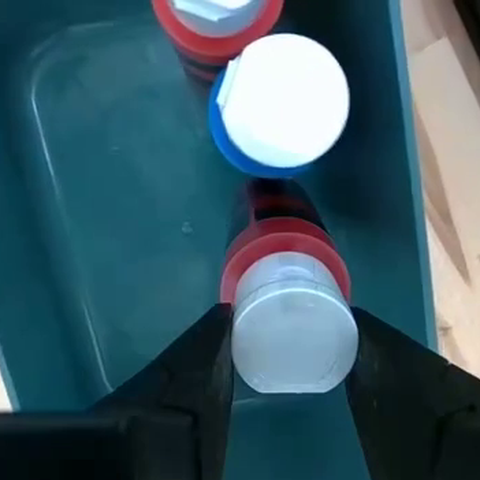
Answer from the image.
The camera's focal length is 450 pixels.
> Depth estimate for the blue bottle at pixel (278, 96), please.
9 centimetres
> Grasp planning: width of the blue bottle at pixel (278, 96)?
3 centimetres
